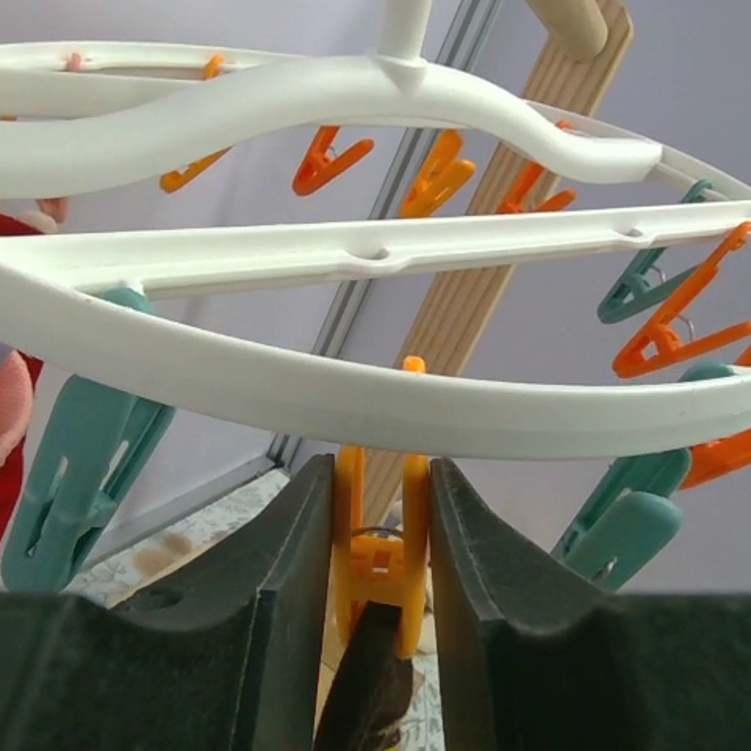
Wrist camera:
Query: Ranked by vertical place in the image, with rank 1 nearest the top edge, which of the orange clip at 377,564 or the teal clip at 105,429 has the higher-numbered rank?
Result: the orange clip
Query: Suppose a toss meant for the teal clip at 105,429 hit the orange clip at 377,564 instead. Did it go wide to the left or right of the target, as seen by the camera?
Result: right
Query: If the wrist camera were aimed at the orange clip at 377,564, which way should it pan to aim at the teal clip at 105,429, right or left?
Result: left
